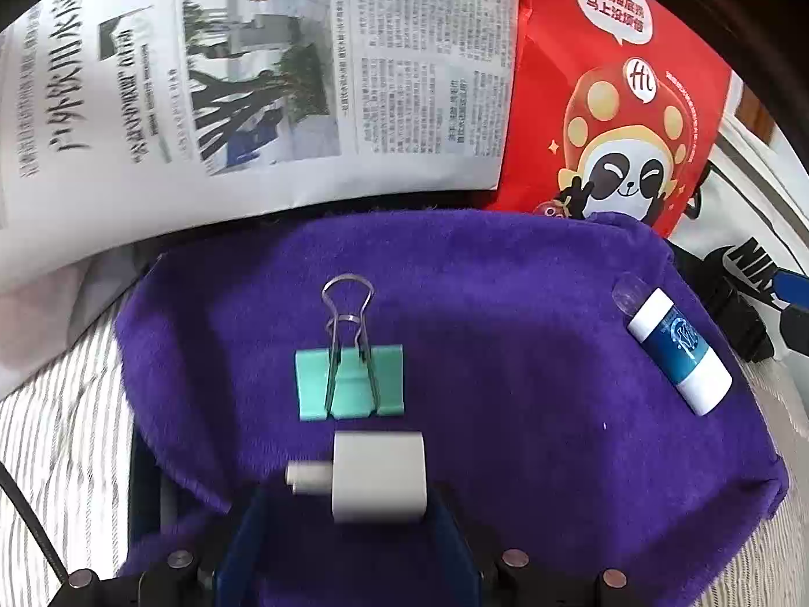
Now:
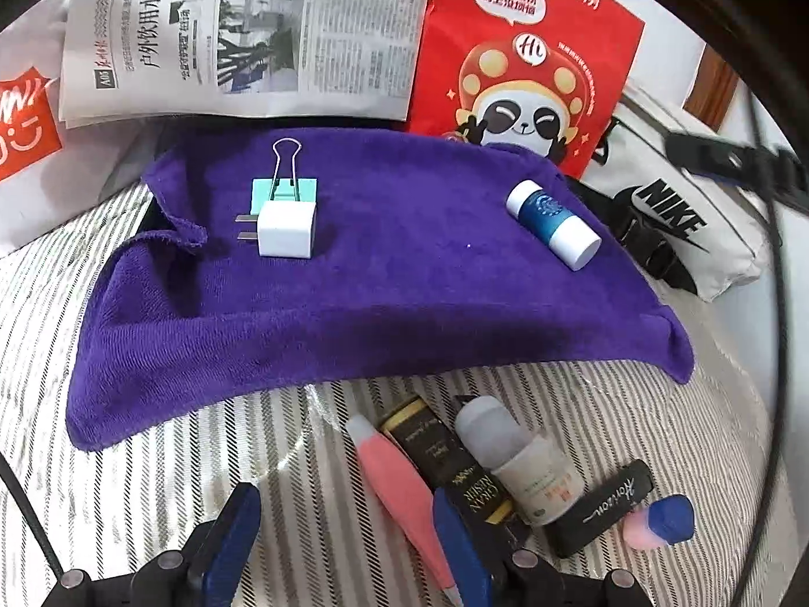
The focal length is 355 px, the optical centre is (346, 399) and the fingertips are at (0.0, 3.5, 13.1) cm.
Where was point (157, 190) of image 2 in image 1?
[139, 401]
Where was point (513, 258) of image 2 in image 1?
[645, 422]
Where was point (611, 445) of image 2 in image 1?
out of view
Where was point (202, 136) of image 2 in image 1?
[192, 244]
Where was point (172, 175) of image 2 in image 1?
[157, 356]
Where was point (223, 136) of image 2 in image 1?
[225, 237]
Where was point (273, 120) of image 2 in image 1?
[305, 209]
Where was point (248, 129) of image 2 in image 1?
[264, 224]
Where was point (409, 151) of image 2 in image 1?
[506, 245]
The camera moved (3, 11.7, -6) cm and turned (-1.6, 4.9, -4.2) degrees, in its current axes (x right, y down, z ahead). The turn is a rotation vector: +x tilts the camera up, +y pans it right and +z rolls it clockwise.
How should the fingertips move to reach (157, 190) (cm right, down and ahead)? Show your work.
In image 1: (139, 401)
Lens distortion: too large to triangulate
Estimated depth ≈ 16.3 cm
Right of the camera ≈ -11.3 cm
Down from the camera ≈ -12.5 cm
Offset = (right, down, depth) - fingertips = (-11.3, -12.5, 16.3) - (0.0, 3.5, 13.1) = (-11.3, -16.0, 3.2) cm
Is that point where the fingertips would close? no
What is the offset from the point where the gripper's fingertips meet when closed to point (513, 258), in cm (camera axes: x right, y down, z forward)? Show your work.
In image 1: (645, 422)
Lens distortion: too large to triangulate
Estimated depth ≈ 20.9 cm
Right of the camera ≈ 11.4 cm
Down from the camera ≈ -9.5 cm
Offset = (right, down, depth) - fingertips = (11.4, -9.5, 20.9) - (0.0, 3.5, 13.1) = (11.4, -13.0, 7.8) cm
Is that point where the fingertips would close? no
